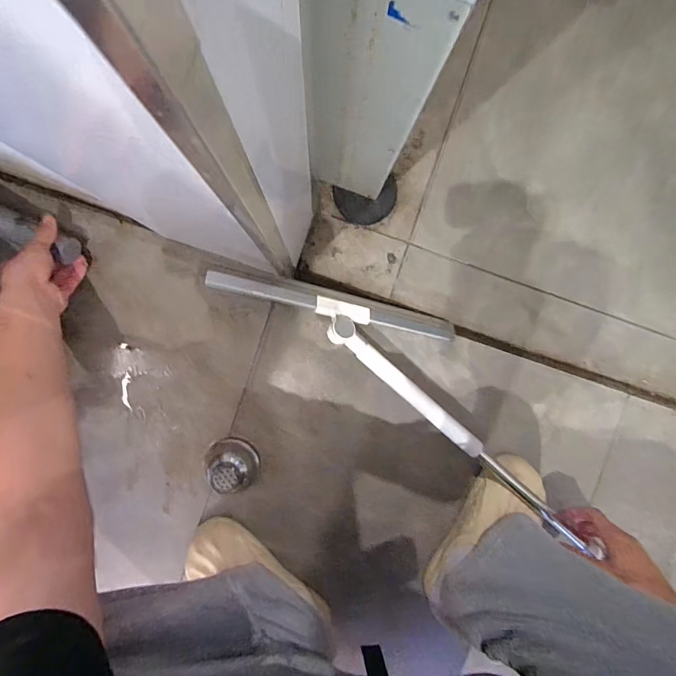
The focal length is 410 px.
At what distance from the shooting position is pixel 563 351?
688 mm

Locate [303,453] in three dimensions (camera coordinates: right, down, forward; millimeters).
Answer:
(-54, 185, 659)

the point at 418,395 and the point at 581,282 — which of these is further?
the point at 581,282

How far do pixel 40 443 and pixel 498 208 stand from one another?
658mm

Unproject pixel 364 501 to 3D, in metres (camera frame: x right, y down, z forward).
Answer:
(0.044, 0.266, 0.669)

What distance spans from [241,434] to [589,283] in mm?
604

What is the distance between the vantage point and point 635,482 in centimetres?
67.9

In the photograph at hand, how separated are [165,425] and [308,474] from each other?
0.238 m

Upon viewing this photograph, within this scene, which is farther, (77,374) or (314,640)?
(77,374)

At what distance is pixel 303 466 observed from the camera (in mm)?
660

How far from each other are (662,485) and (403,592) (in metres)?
0.465

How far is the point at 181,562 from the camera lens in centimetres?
63.4

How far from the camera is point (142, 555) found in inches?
25.21

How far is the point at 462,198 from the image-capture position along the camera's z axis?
653 mm

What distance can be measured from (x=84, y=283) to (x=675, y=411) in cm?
95.9

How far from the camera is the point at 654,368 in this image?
673 mm

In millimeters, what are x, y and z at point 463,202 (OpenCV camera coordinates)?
(199, -216, 653)

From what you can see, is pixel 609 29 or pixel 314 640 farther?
pixel 609 29

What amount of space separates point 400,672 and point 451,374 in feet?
1.494

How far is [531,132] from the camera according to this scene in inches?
25.72

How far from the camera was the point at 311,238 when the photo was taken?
0.643 m
